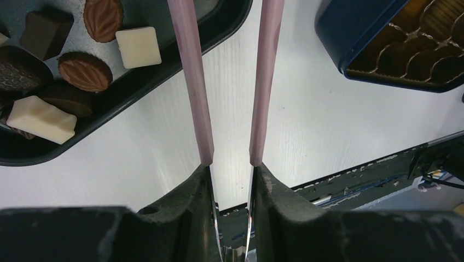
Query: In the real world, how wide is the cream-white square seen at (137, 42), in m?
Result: I'd say 0.027 m.
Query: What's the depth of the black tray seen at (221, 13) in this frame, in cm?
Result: About 18.9 cm from the camera.
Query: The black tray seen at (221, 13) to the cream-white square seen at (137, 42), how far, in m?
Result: 0.069 m
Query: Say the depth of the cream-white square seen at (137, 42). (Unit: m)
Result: That's 0.169 m.
